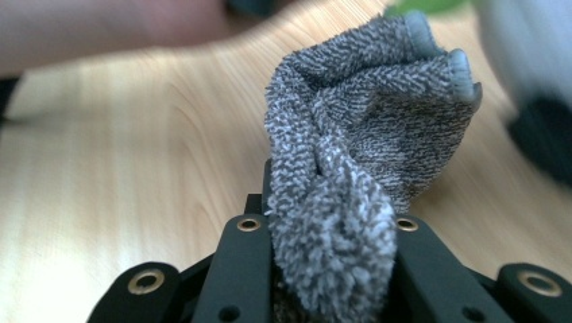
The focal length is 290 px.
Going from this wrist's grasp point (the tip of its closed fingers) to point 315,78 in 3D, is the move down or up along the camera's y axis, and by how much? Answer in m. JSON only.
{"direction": "up", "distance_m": 0.038}

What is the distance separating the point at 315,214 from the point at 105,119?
20.9 centimetres

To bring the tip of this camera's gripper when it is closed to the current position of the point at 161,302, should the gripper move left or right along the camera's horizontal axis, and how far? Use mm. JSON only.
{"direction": "left", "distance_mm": 32}

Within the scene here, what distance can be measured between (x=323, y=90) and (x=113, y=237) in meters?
0.139

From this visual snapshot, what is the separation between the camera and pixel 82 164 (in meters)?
0.194

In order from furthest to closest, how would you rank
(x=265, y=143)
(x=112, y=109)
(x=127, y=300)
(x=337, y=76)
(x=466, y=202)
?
(x=112, y=109)
(x=265, y=143)
(x=466, y=202)
(x=337, y=76)
(x=127, y=300)

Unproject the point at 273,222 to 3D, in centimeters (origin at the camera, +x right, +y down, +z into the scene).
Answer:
(-0.3, 1.6, 7.7)

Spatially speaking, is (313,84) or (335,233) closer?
(335,233)

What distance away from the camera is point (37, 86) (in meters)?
0.249

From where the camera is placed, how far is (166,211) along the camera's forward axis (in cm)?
16.9

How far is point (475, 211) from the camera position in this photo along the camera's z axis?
154mm

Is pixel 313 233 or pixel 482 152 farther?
pixel 482 152

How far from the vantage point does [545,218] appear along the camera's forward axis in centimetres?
14.9

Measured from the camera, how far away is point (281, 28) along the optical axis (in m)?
0.270

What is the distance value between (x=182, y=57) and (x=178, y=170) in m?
0.122

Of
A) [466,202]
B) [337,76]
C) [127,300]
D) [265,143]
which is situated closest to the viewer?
[127,300]

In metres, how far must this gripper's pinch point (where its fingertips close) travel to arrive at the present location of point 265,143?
0.085

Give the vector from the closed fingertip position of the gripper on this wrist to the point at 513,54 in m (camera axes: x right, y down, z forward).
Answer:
(0.081, -0.049, 0.002)

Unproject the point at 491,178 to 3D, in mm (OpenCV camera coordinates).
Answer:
(117, 10, 164)

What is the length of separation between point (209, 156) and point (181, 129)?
1.36 inches

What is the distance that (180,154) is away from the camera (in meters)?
0.193

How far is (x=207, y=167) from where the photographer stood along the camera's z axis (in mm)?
185

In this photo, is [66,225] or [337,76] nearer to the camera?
[337,76]

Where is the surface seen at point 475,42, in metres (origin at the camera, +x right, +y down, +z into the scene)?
(0.154, -0.097, 0.236)

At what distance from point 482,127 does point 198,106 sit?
0.193 metres

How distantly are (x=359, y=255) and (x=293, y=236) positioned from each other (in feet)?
0.052

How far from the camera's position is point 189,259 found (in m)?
0.152
